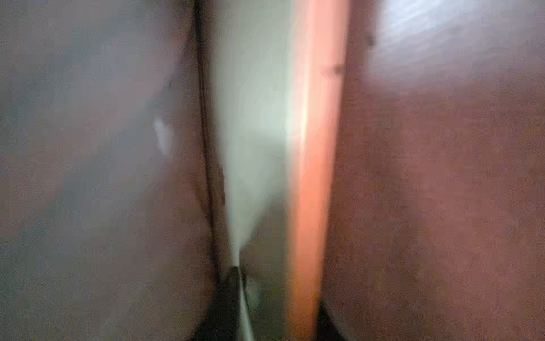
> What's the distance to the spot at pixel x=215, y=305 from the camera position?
The depth is 0.069 m.
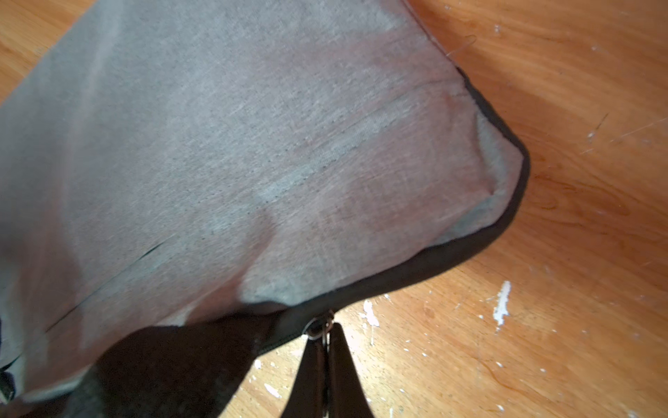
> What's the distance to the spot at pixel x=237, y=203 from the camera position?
The depth is 0.133 m.
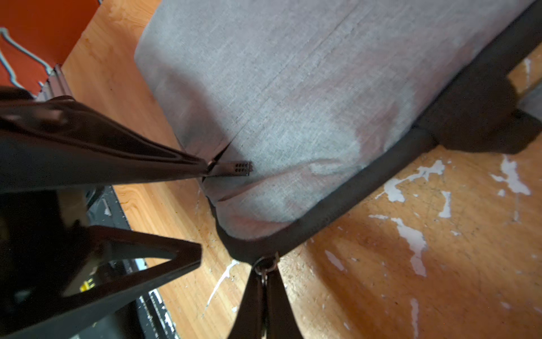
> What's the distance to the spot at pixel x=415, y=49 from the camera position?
The depth is 0.105 m.
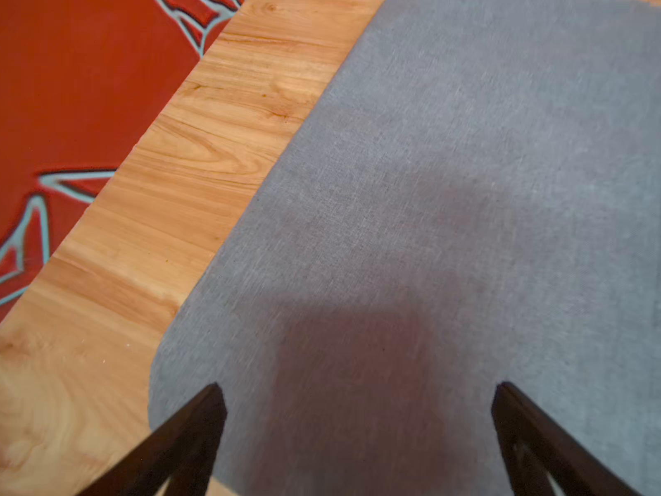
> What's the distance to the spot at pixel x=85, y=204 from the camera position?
The depth is 0.268 m.
